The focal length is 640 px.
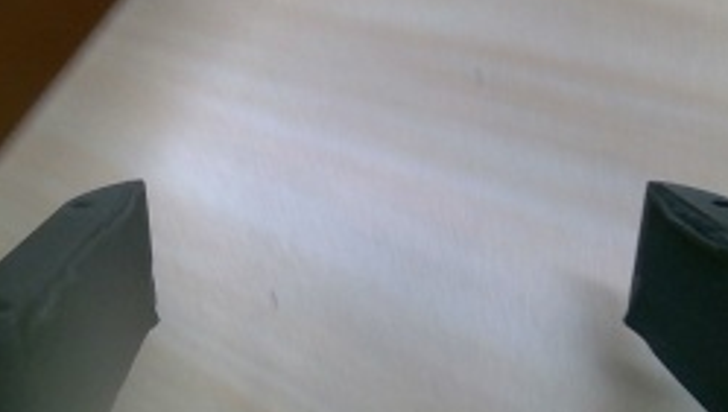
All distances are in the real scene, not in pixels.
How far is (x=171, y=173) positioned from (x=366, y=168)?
0.047m

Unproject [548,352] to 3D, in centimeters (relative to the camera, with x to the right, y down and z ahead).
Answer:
(3.4, 2.7, 12.0)

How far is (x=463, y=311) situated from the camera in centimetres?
12.5

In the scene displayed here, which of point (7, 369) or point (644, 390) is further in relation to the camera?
point (644, 390)

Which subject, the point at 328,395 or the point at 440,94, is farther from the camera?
the point at 440,94

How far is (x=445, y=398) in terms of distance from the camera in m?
0.119

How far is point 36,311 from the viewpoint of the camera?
63mm

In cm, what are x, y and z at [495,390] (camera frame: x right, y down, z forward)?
(2.4, 3.3, 11.9)

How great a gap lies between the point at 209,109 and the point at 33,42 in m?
0.048

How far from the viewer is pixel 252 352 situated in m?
0.129

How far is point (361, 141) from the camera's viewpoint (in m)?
0.144

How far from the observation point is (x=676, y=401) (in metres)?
0.114

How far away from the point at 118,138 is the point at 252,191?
0.132ft

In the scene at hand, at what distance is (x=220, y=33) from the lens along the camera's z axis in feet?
0.535

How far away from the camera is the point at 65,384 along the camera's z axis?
0.069 metres

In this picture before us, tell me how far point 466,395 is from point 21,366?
80mm

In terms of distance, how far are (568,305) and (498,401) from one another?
2.2 cm

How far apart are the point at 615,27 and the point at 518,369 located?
0.263 feet

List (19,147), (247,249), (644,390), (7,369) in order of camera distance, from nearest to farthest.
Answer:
(7,369), (644,390), (247,249), (19,147)

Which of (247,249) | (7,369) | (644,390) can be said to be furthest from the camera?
(247,249)

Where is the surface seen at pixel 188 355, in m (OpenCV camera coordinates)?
(-0.036, 0.031, 0.130)

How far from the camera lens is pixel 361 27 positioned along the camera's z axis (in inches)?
6.14
